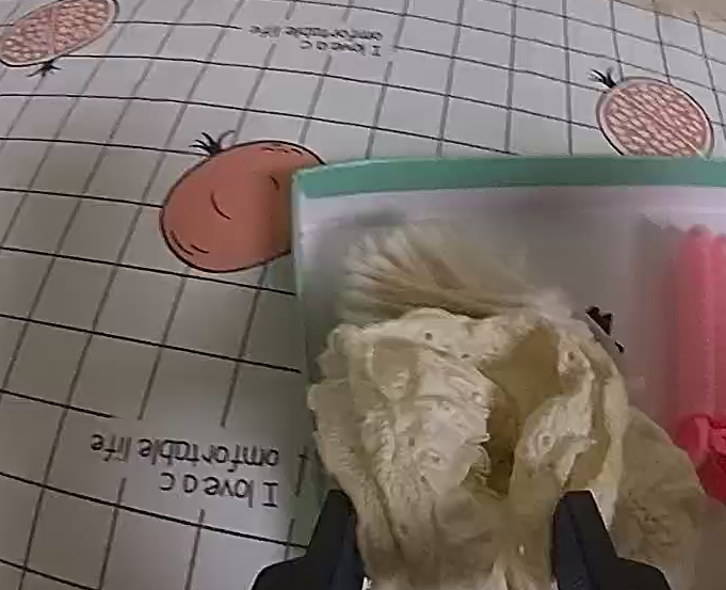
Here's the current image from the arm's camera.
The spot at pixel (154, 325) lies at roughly 22.9 cm from the camera.
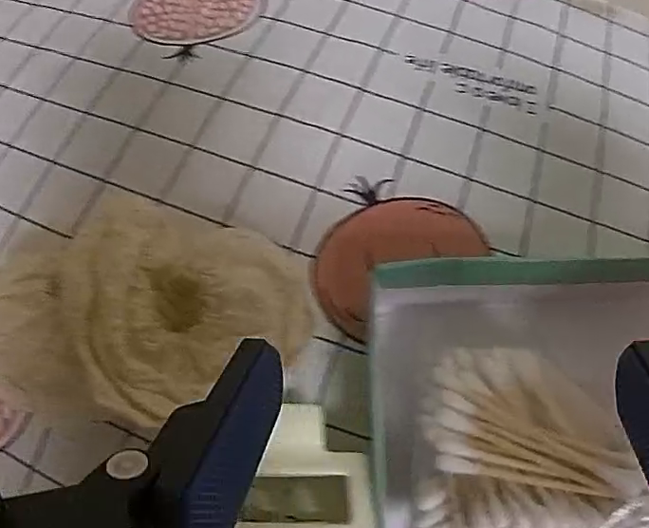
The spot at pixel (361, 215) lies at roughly 23.1 cm from the camera.
